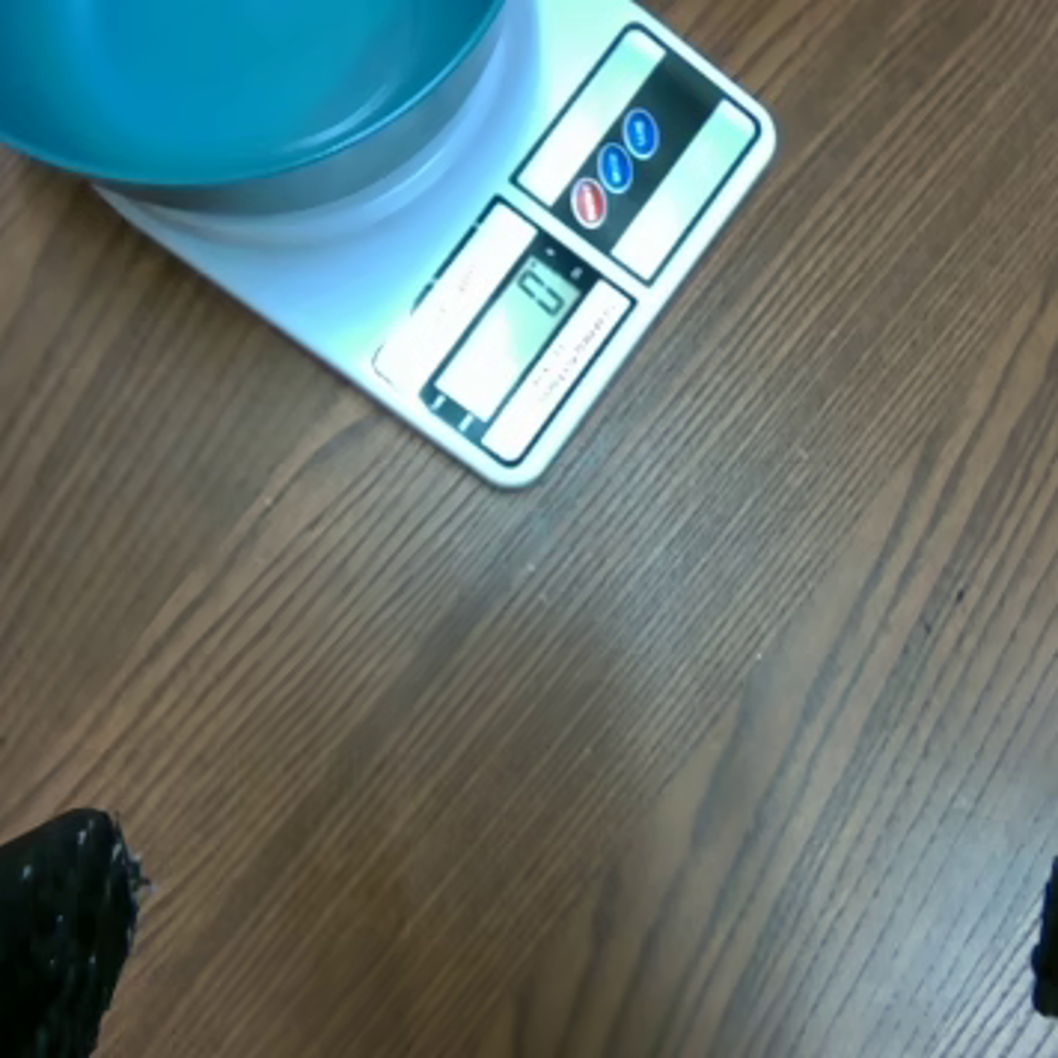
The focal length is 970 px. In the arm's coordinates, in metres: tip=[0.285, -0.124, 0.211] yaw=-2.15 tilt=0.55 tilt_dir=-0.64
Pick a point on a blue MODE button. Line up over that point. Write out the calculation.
Blue MODE button: pixel (643, 132)
Spot straight below the gripper: (573, 693)
Gap right in the picture ≈ 0.019 m
Gap up in the picture ≈ 0.179 m
Picture right, in the arm's axes = (cos(yaw), sin(yaw)) = (cos(-2.15), sin(-2.15)) = (-0.547, -0.837)
Picture up, in the arm's axes = (-sin(yaw), cos(yaw)) = (0.837, -0.547)
Move = gap right × picture right + gap up × picture up = 0.019 × (-0.547, -0.837) + 0.179 × (0.837, -0.547) = (0.139, -0.114) m
Goal = tip + move = (0.285, -0.124) + (0.139, -0.114) = (0.424, -0.238) m
Length of the move = √(0.139² + (-0.114)²) = 0.180 m
Already lined up (within 0.02 m)? 0.180 ≥ 0.02, so no
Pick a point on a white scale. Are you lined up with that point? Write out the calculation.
White scale: pixel (471, 283)
Spot straight below the gripper: (573, 693)
Gap right in the picture ≈ -0.034 m
Gap up in the picture ≈ 0.126 m
Picture right, in the arm's axes = (cos(yaw), sin(yaw)) = (cos(-2.15), sin(-2.15)) = (-0.547, -0.837)
Picture up, in the arm's axes = (-sin(yaw), cos(yaw)) = (0.837, -0.547)
Move = gap right × picture right + gap up × picture up = -0.034 × (-0.547, -0.837) + 0.126 × (0.837, -0.547) = (0.124, -0.040) m
Goal = tip + move = (0.285, -0.124) + (0.124, -0.040) = (0.409, -0.164) m
Length of the move = √(0.124² + (-0.040)²) = 0.130 m
Lined up (within 0.02 m)? 0.130 ≥ 0.02, so no
